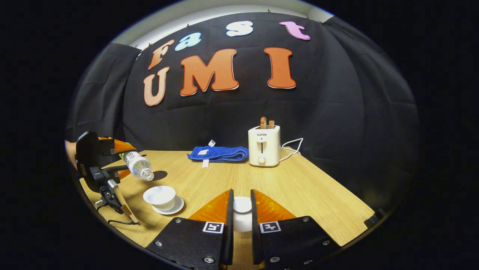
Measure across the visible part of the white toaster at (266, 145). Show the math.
Physical size ≈ 12.4 cm
Opposite edges: (248, 146), (279, 145)
Size in the image = √((279 − 248)² + (146 − 145)²) = 31 px
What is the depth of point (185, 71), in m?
0.61
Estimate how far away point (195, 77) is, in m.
0.61
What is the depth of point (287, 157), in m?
0.53
